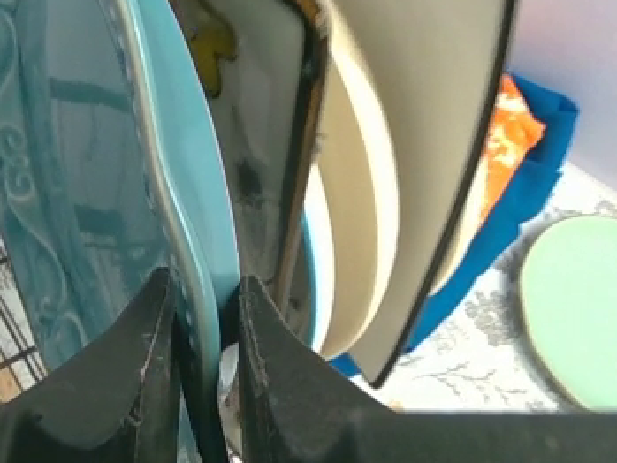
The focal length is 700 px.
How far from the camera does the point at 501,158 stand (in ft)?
2.114

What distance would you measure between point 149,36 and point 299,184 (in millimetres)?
61

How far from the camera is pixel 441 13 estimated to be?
19.5cm

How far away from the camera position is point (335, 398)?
0.083 meters

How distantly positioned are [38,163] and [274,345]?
11.4 centimetres

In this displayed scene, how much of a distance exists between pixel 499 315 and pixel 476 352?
4.5cm

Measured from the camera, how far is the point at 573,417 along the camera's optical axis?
1.42 inches

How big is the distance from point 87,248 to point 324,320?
3.42 inches

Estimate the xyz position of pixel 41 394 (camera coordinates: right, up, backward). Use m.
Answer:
(-0.031, -0.019, -0.078)

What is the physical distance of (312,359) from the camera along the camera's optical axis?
0.096 metres

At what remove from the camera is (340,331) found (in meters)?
0.260

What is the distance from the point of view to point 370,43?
221 mm

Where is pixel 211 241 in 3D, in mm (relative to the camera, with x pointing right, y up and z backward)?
(-17, -2, -122)

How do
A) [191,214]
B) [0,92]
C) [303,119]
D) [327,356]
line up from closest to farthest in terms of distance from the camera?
[191,214]
[303,119]
[0,92]
[327,356]

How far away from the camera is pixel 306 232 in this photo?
216 mm

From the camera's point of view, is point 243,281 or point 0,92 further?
point 0,92

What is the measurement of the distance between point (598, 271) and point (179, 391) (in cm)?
64.8

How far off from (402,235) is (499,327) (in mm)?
437

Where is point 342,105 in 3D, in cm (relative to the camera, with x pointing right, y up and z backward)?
(1.0, 3.9, -21.6)

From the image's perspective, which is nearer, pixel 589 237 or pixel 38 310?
pixel 38 310

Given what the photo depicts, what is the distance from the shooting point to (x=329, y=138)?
22.5 cm

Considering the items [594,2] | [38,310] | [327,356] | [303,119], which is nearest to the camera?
[303,119]

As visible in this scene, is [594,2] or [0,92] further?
[594,2]
